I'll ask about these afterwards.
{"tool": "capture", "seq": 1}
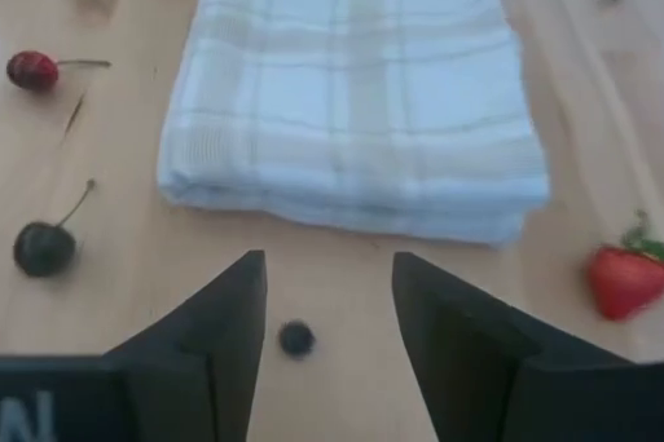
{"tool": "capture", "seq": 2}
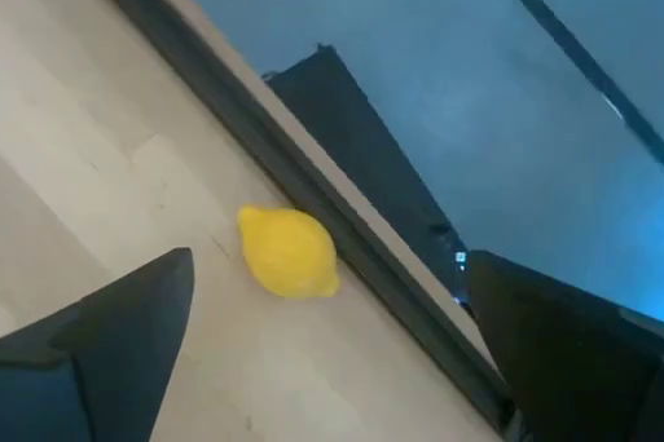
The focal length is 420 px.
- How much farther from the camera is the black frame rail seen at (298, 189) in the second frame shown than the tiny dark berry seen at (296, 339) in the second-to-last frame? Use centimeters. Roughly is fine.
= 4
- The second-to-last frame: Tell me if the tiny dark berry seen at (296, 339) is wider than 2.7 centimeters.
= No.
